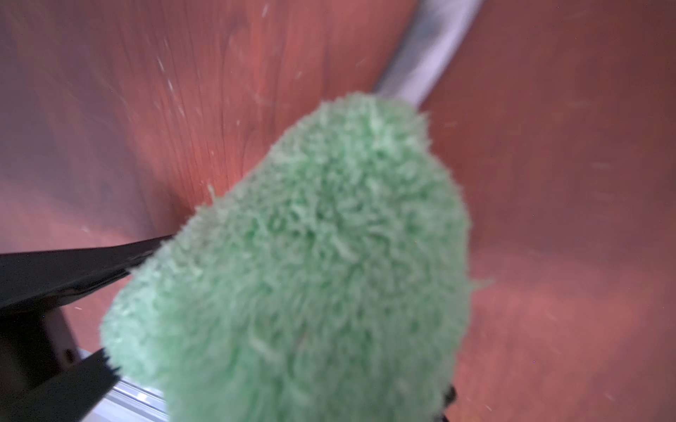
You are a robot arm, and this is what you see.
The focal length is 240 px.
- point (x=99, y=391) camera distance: 105 millimeters
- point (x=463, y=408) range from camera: 137 millimeters
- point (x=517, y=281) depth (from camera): 99 millimeters
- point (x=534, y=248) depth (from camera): 92 millimeters
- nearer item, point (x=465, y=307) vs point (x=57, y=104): point (x=465, y=307)
